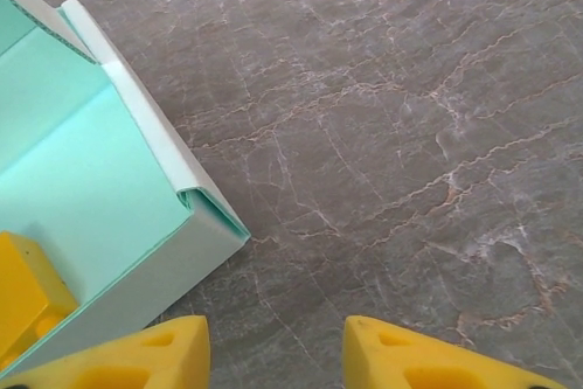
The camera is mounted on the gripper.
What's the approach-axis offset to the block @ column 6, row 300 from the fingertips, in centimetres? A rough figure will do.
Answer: 5
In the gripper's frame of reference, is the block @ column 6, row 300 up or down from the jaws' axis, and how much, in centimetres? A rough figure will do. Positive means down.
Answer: 3
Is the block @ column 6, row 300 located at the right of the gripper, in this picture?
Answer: No.
